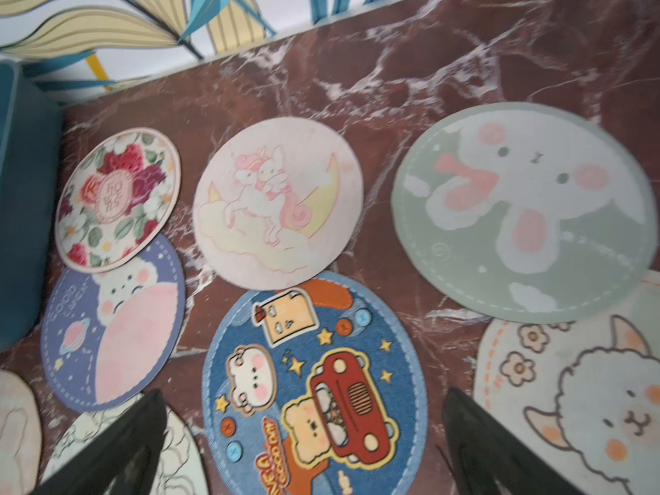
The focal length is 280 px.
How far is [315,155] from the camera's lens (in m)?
0.28

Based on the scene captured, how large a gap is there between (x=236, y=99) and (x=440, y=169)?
0.799 feet

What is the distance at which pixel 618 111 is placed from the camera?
9.83 inches

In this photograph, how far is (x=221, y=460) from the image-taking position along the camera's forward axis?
8.68 inches

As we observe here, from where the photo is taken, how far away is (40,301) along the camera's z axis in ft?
0.93

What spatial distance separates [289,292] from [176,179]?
0.19 meters

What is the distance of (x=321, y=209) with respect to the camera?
0.27 metres

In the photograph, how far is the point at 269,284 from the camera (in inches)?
9.90

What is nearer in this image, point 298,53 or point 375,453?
point 375,453

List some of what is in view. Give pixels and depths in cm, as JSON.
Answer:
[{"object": "blue bear-and-car coaster", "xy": [315, 385], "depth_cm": 22.6}, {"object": "cream alpaca coaster", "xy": [599, 385], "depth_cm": 20.2}]

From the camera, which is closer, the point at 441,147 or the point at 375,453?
the point at 375,453

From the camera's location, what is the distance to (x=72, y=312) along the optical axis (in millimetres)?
279

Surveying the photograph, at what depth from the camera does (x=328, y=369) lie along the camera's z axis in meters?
0.23

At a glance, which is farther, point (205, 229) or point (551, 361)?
point (205, 229)

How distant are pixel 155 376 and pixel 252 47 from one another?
14.65 inches

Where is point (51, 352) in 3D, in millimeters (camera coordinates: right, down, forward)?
(-299, 105, 269)

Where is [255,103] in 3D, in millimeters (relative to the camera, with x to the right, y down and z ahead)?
(-88, -157, 316)

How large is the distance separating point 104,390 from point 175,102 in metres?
0.32
